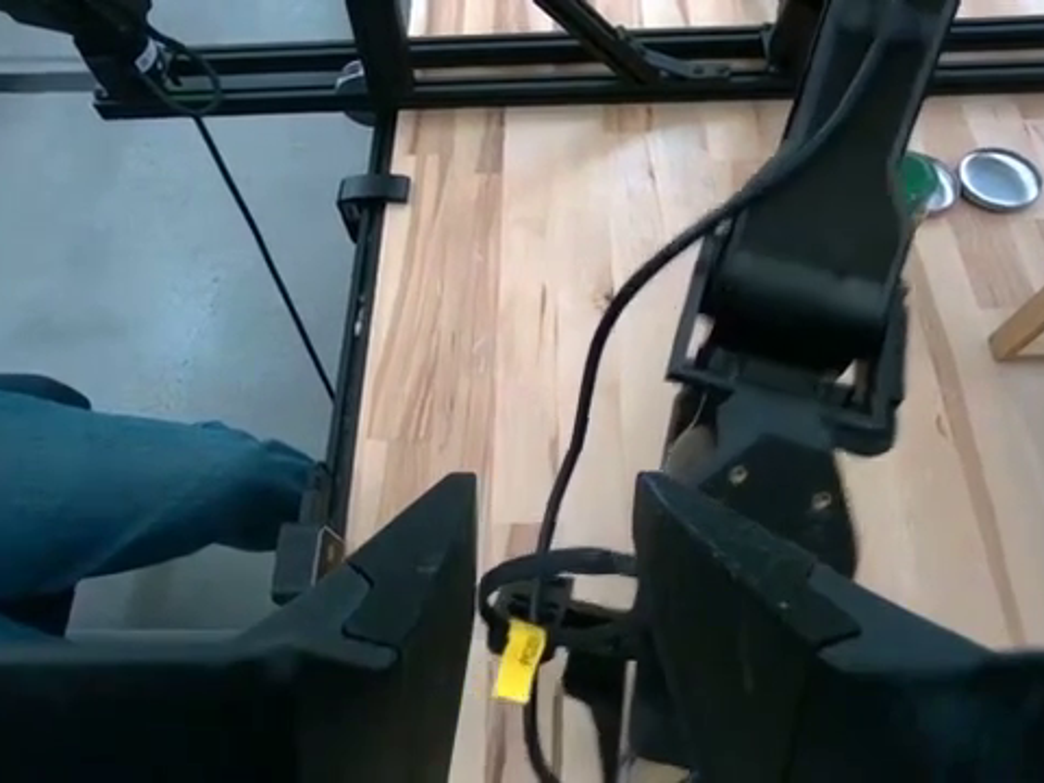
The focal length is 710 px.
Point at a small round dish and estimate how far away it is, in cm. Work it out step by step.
Pixel: (1003, 183)
Edges: (958, 180), (1040, 180)
Size in pixels = 1040 − 958 = 82 px
True size ≈ 6.3 cm
Depth = focal length × true size ÷ size in pixels = 710 × 6.3 ÷ 82 = 54.5 cm
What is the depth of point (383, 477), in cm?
48.4
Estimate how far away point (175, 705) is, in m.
0.04
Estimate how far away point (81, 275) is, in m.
1.50
